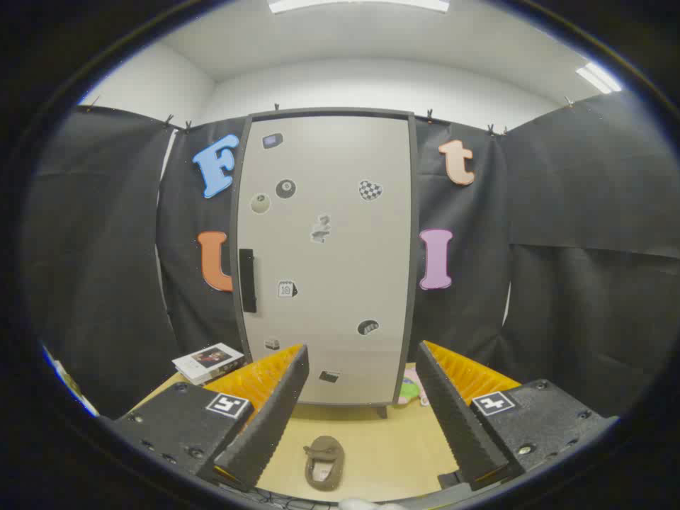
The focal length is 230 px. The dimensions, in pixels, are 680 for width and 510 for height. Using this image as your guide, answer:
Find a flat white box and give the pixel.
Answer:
[209, 362]

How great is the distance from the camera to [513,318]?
79.0cm

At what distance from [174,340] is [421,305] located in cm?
135.2

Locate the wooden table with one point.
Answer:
[391, 446]

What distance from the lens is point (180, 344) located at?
3.241ft

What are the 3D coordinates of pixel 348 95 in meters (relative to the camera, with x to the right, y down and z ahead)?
(0.023, -0.982, 0.924)

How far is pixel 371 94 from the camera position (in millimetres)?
915

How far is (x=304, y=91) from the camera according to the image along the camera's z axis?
36.90 inches

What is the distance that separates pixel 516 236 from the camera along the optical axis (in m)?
0.790

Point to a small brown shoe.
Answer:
(324, 462)

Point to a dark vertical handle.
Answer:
(247, 280)

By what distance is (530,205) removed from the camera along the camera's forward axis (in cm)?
68.7

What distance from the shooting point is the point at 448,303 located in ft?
2.864

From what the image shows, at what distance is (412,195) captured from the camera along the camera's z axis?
0.775 feet

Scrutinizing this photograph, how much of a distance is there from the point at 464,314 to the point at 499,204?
591 millimetres

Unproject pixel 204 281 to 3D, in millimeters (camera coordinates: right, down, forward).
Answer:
(-674, 147, 978)

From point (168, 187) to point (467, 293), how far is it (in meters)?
1.646

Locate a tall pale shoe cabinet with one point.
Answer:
[327,255]

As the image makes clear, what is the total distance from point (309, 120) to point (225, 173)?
930 millimetres
